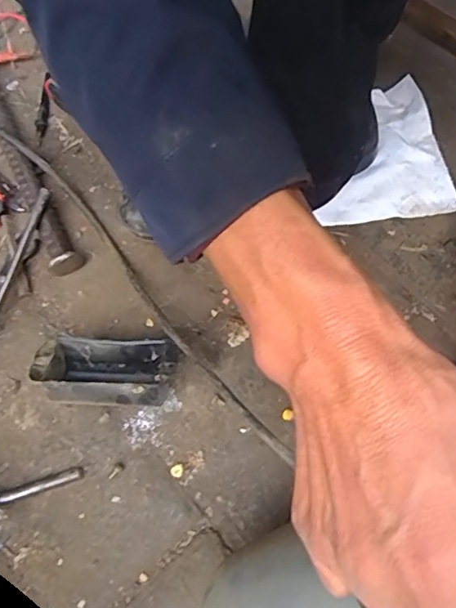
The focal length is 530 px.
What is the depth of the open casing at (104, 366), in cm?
41.6
